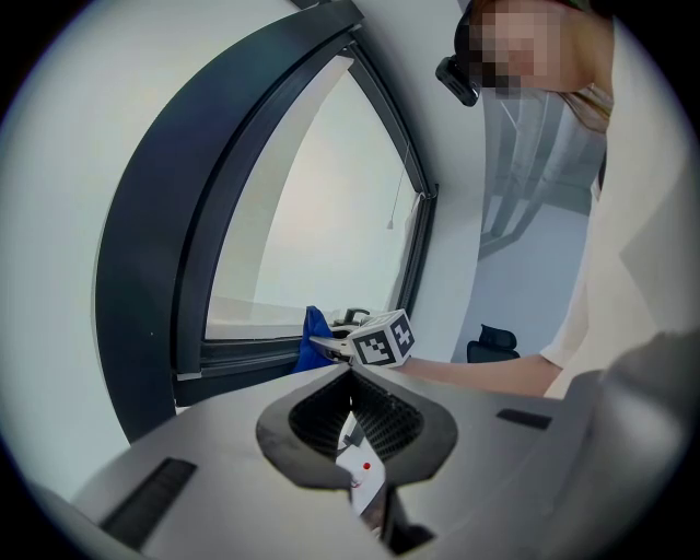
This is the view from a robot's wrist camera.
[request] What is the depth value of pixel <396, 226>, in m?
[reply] Around 0.711 m.
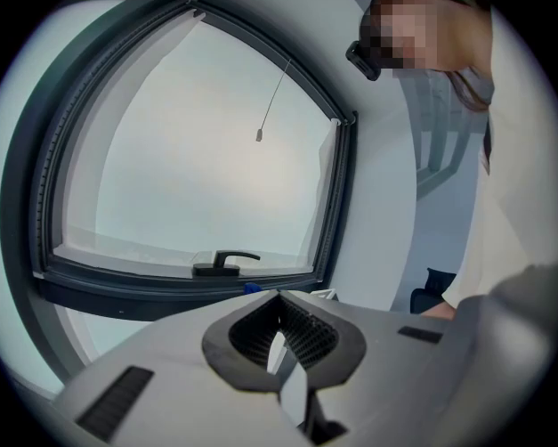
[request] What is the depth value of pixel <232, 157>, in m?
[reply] Around 0.317 m.
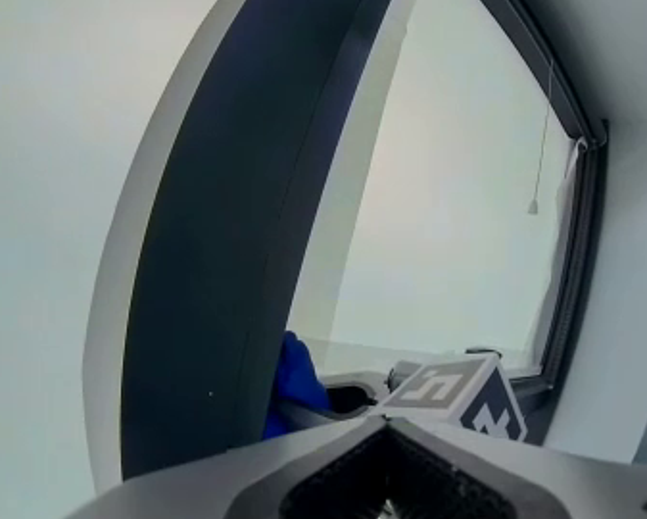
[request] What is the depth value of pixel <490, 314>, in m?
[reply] Around 0.535 m.
